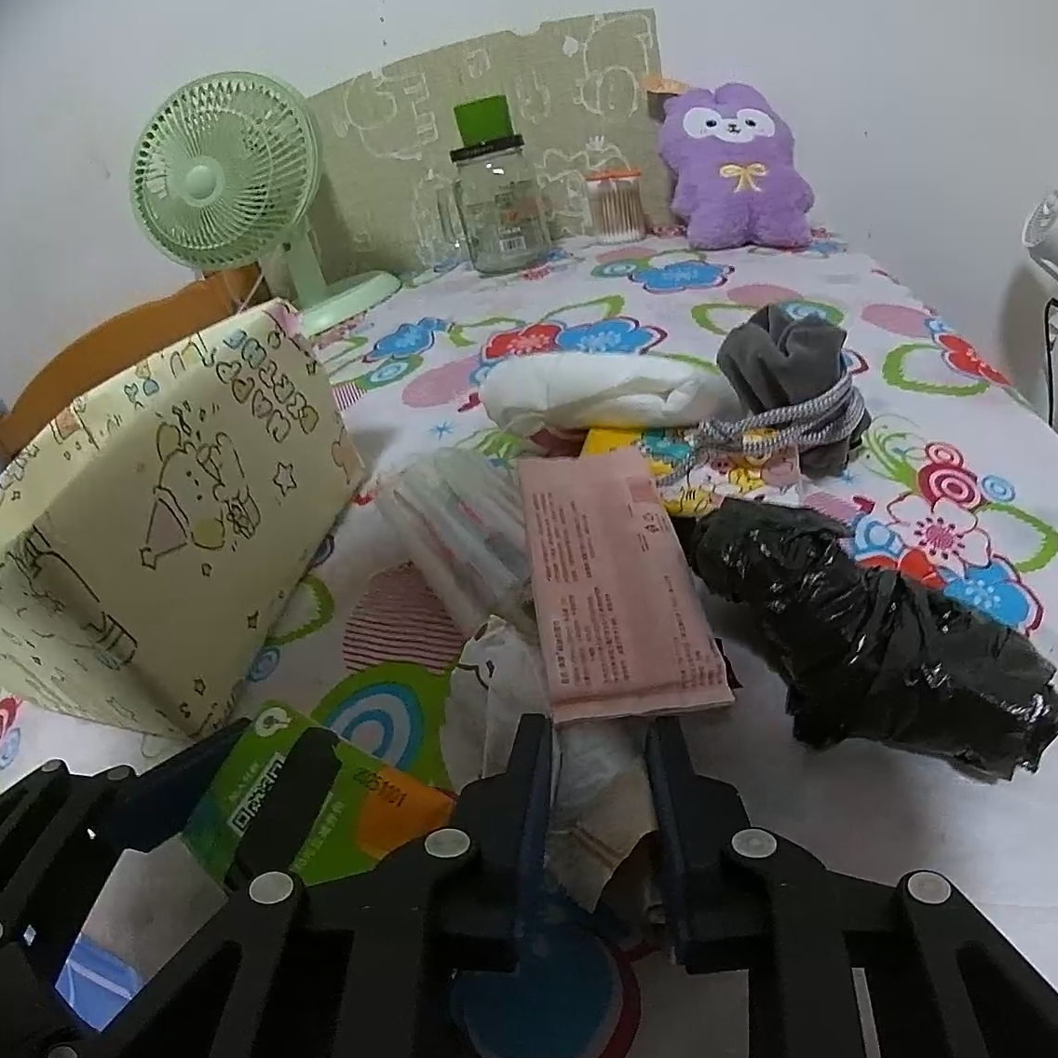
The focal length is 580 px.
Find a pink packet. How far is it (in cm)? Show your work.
Location: (626, 639)
Edge pixels: (534, 593), (690, 574)
Apparent span = sqrt((690 - 534)^2 + (593 - 574)^2) = 157 px
Real span: about 3.9 cm
Depth = focal length * real span / apparent span = 580 * 3.9 / 157 = 14.4 cm
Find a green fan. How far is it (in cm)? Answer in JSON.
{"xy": [227, 171], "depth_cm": 33.0}
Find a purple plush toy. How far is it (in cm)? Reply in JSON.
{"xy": [739, 189], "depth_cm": 42.0}
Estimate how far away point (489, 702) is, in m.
0.13
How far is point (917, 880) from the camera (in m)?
0.07
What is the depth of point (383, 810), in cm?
11.0
